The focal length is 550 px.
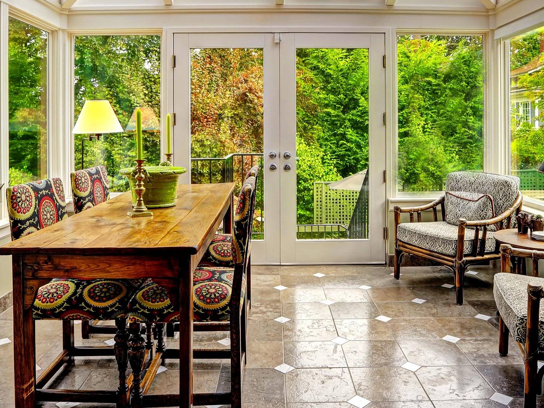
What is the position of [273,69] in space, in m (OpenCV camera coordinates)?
(0.01, -1.24, 5.06)

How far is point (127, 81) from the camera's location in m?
5.11

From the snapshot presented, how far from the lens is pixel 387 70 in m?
5.06

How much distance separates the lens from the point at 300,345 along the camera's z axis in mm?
3161

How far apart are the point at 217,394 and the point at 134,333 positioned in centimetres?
44

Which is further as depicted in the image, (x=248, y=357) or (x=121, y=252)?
(x=248, y=357)

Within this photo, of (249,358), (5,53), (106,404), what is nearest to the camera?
(106,404)

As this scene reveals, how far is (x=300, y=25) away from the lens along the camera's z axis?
505 cm

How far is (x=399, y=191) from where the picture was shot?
207 inches

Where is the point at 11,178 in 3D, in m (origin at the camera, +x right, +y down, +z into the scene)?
(-1.95, -0.19, 4.19)

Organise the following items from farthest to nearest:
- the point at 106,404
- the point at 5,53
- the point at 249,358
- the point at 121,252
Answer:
the point at 5,53
the point at 249,358
the point at 106,404
the point at 121,252

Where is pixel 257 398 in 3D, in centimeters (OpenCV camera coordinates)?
(-6, 89, 251)

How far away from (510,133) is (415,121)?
854mm

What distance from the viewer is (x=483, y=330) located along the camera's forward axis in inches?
132

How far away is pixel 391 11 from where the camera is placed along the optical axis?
5036 mm

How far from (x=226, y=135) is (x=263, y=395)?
3042mm

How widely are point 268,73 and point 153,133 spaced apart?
3.96ft

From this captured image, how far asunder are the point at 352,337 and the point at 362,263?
1996 mm

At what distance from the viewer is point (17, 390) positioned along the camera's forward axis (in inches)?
82.4

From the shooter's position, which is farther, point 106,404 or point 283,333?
point 283,333

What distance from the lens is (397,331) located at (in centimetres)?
337

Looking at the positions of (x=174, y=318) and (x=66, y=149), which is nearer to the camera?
(x=174, y=318)

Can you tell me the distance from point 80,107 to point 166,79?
85cm
